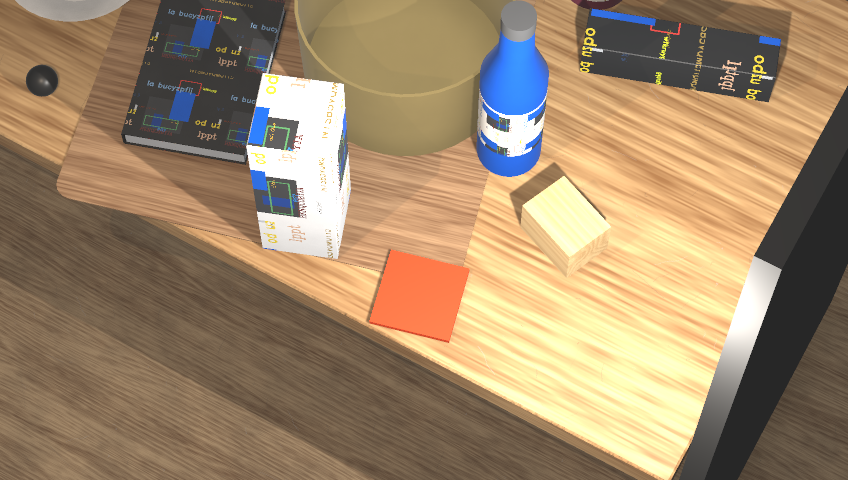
The depth of the tile at column 419, row 296 is 186 centimeters.
The depth of the bottle at column 512, row 96 is 179 centimeters.
The depth of the block at column 565, row 226 is 184 centimeters.
The depth of the surface at column 84, row 267 is 256 centimeters.
The depth of the ball at column 41, row 80 is 193 centimeters.
The depth of the surface at column 353, row 238 is 189 centimeters.
The tile at column 419, row 296 and the surface at column 197, row 56 sit about 32 centimeters from each other.
